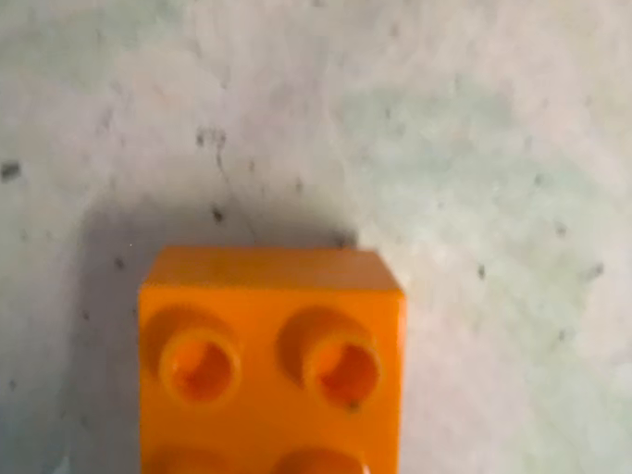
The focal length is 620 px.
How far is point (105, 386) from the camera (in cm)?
9.0
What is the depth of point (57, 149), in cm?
8.4
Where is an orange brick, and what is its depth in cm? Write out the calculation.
Location: (268, 408)
Edges: (141, 460), (397, 460)
Apparent size = 397 - 141 = 256 px
Actual size ≈ 3.1 cm
Depth = focal length × actual size / apparent size = 620 × 3.1 / 256 = 7.5 cm
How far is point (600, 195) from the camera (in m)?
0.094
